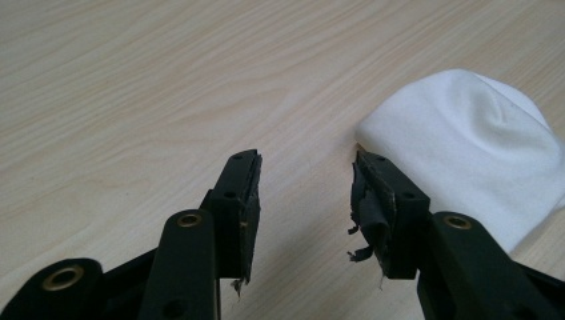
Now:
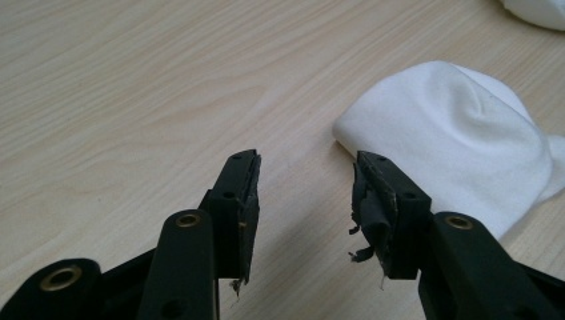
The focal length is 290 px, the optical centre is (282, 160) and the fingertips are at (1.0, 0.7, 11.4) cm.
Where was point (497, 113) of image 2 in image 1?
[518, 121]
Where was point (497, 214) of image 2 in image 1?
[517, 219]
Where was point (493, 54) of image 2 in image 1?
[511, 63]
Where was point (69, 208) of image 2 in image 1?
[99, 201]
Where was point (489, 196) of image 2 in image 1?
[510, 201]
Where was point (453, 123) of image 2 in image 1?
[474, 130]
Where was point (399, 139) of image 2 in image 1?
[421, 144]
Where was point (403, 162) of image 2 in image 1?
[425, 165]
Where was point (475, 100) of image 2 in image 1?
[495, 108]
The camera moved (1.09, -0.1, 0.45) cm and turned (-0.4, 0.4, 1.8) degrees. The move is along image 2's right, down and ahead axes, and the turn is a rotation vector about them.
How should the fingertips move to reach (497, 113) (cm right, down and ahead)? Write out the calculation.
Same point in image 1: (518, 121)
Lens distortion: small
Corrected for the turn = (518, 121) rotated by (0.4, -0.4, -1.8) degrees = (514, 112)
Disparity in x = 514 - 497 = 17 px
Pixels from centre = 514 - 282 = 232 px
Depth = (focal length · move right - pixels from centre · move ahead) / disparity = (290 · 1.09 - 232 · 0.45) / 17 = (316.1 - 104.4) / 17 = 211.7 / 17 = 12.5 cm
Right of the camera = (x - centre x) · depth / focal length = (497 - 282) · 12.5 / 290 = 9.3 cm
Down from the camera = (y - centre y) · depth / focal length = (113 - 160) · 12.5 / 290 = -2.0 cm
From the fingertips = (right, down, depth) - fingertips = (9.3, -2.0, 12.5) - (1.0, 0.7, 11.4) = (8.3, -2.7, 1.1) cm
Between the fingers? no
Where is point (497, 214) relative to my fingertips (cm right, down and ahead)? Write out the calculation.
Same point in image 1: (517, 219)
Lens distortion: small
Corrected for the turn = (517, 219) rotated by (0.4, -0.4, -1.8) degrees = (515, 209)
Disparity in x = 515 - 497 = 18 px
Pixels from centre = 515 - 282 = 233 px
Depth = (focal length · move right - pixels from centre · move ahead) / disparity = (290 · 1.09 - 233 · 0.45) / 18 = (316.1 - 104.85) / 18 = 211.25 / 18 = 11.7 cm
Right of the camera = (x - centre x) · depth / focal length = (497 - 282) · 11.7 / 290 = 8.7 cm
Down from the camera = (y - centre y) · depth / focal length = (214 - 160) · 11.7 / 290 = 2.2 cm
From the fingertips = (right, down, depth) - fingertips = (8.7, 2.2, 11.7) - (1.0, 0.7, 11.4) = (7.7, 1.5, 0.3) cm
Between the fingers? no
